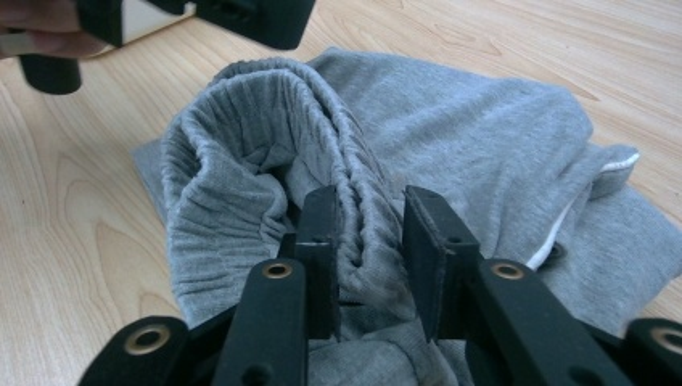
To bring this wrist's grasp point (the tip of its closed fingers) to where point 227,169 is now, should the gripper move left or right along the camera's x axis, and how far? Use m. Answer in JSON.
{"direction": "left", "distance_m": 0.051}

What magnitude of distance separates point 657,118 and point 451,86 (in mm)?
141

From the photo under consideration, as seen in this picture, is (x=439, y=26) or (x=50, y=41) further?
(x=439, y=26)

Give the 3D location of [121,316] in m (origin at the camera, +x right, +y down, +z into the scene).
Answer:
(-0.103, 0.058, 0.164)

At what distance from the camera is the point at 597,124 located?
21.3 cm

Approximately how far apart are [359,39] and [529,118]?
0.550 ft

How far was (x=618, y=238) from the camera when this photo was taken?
0.418 feet

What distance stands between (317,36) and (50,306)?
25.2cm

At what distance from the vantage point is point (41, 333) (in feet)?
0.529

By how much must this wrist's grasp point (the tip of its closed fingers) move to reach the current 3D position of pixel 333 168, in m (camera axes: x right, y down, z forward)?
(-0.011, -0.015, 0.015)

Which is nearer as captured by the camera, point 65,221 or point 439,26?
point 65,221

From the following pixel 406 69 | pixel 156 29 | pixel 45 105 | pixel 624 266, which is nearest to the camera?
pixel 624 266

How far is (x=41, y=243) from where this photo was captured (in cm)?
18.9

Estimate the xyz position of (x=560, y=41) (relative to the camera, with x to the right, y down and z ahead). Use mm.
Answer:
(168, -116, 264)

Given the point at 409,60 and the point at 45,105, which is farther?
the point at 45,105

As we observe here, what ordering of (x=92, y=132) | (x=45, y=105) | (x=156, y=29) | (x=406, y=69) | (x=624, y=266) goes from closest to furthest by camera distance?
(x=624, y=266), (x=406, y=69), (x=92, y=132), (x=45, y=105), (x=156, y=29)

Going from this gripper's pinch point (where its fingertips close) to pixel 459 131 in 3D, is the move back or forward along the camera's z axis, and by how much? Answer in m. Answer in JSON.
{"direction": "forward", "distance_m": 0.055}

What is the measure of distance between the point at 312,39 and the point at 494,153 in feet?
0.645

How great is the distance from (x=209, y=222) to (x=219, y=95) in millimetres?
58

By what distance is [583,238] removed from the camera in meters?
0.115

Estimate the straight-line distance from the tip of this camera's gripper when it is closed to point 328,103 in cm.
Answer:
5.5

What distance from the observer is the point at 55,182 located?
0.215 meters

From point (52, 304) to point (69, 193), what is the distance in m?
0.071

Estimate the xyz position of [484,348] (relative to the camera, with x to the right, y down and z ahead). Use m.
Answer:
(0.026, 0.028, 0.063)

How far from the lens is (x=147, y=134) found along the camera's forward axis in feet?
0.767

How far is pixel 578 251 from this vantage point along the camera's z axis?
11.0 centimetres

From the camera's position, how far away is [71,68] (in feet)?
0.601
